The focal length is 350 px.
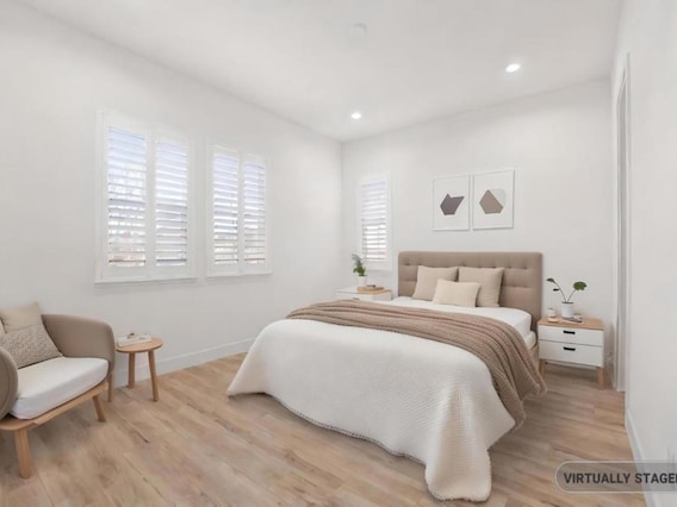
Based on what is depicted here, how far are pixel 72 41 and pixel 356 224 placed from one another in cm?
375

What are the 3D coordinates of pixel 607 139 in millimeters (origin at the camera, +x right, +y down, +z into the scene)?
(2617, -1112, 3554)

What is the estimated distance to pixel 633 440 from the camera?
209 centimetres

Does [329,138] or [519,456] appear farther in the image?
[329,138]

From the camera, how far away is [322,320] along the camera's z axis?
275cm

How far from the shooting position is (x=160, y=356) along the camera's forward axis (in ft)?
10.6

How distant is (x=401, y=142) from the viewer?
16.0 feet

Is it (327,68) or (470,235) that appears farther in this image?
(470,235)

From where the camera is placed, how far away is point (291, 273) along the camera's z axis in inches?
182

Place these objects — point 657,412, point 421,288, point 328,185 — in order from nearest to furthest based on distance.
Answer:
1. point 657,412
2. point 421,288
3. point 328,185

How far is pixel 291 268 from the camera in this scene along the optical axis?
15.2 feet

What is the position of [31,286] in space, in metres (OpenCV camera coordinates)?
(-2.22, 0.24, 2.44)

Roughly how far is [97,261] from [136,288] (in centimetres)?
41

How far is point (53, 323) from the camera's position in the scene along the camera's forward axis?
2.38m

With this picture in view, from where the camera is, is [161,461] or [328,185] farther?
[328,185]

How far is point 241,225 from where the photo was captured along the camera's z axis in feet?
12.9

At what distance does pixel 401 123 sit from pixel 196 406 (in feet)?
13.3

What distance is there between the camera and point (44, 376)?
1.97 meters

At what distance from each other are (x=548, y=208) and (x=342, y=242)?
2.74 meters

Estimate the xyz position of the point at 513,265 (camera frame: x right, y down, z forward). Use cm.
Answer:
(192, 14, 397)

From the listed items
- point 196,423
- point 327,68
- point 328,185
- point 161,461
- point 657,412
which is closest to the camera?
point 657,412

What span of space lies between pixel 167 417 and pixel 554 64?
14.4ft

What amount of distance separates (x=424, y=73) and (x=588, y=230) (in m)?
2.27
